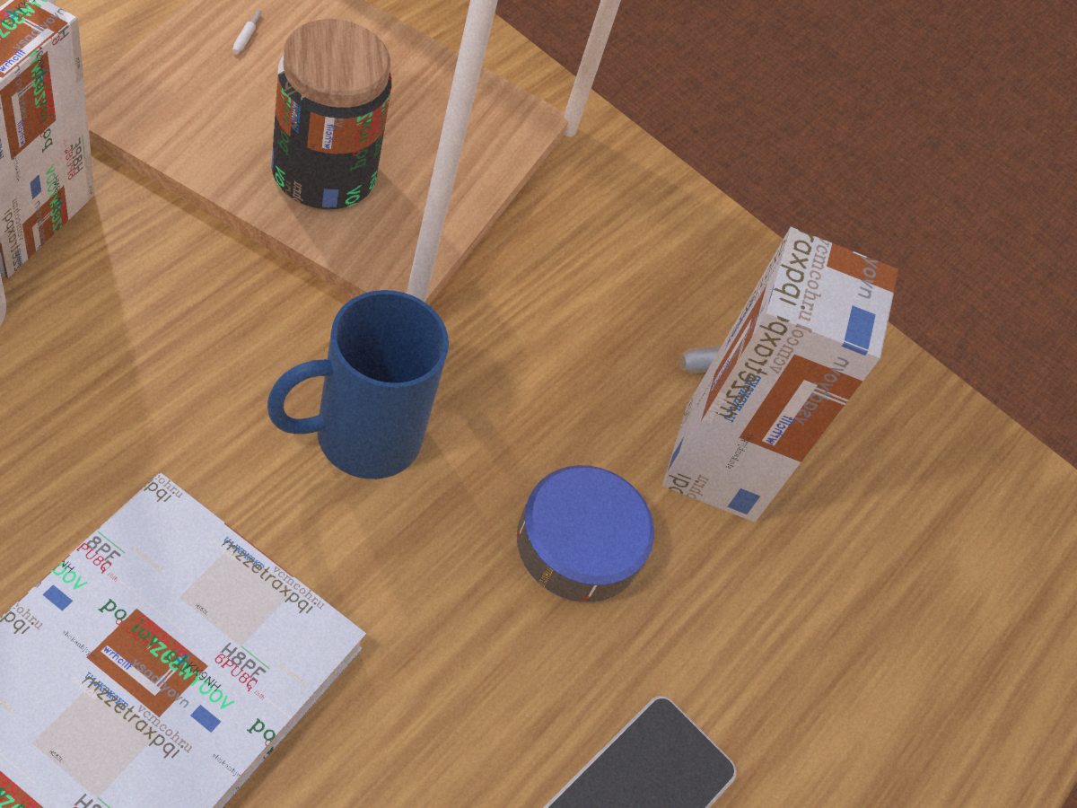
range to the plug seen at [246, 33]: 1.024 m
measured depth of the box seen at [782, 373]: 0.783 m
d_depth(point [90, 54], the can seen at [584, 533]): 0.169 m
